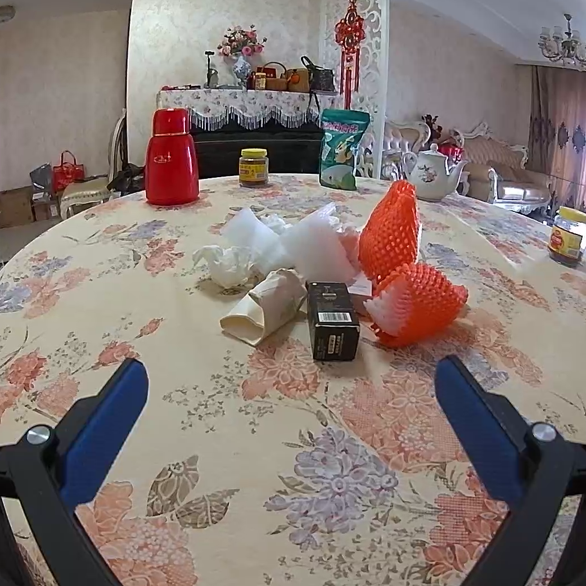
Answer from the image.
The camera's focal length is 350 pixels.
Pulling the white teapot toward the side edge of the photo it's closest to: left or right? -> right
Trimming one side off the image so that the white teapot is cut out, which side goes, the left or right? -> right
